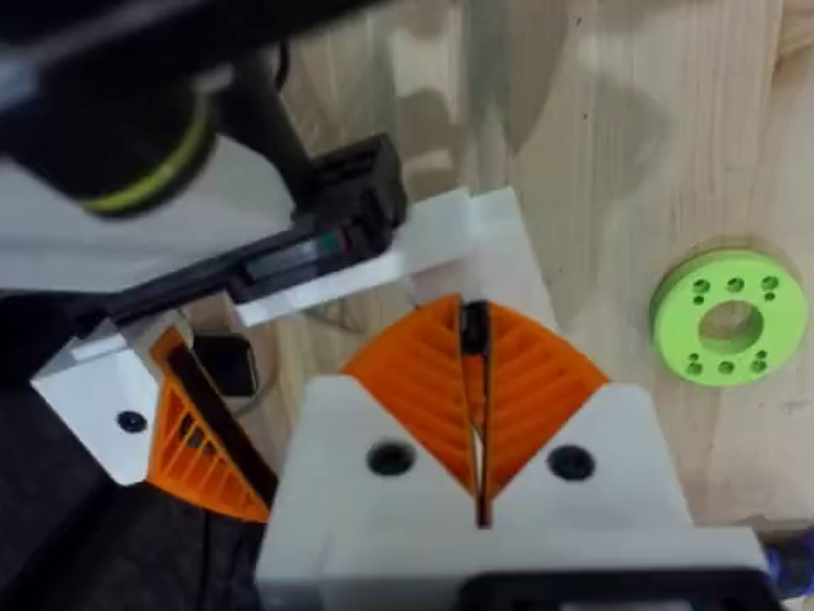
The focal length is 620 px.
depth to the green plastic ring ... 36.8 cm
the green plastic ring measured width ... 8.5 cm
